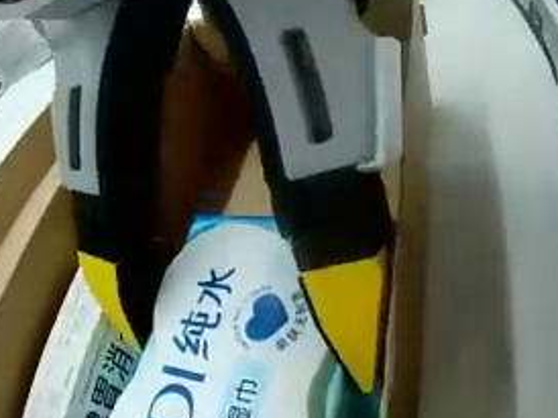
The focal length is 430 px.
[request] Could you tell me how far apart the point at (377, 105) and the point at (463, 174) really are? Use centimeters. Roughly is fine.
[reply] 16 centimeters
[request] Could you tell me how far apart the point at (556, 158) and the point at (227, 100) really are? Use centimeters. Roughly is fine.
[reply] 23 centimeters
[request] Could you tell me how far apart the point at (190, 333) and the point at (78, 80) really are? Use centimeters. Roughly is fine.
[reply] 9 centimeters
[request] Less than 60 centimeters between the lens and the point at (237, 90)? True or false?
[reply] true
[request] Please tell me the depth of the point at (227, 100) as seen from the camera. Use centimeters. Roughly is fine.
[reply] 31 centimeters
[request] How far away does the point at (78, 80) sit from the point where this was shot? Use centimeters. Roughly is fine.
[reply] 12 centimeters
